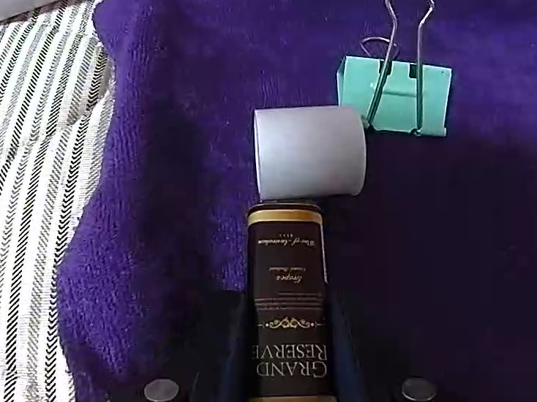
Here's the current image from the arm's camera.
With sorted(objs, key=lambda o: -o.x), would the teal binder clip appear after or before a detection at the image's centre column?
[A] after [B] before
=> B
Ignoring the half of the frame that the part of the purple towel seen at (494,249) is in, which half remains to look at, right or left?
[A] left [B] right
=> A
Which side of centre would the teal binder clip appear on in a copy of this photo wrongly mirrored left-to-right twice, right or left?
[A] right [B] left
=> A
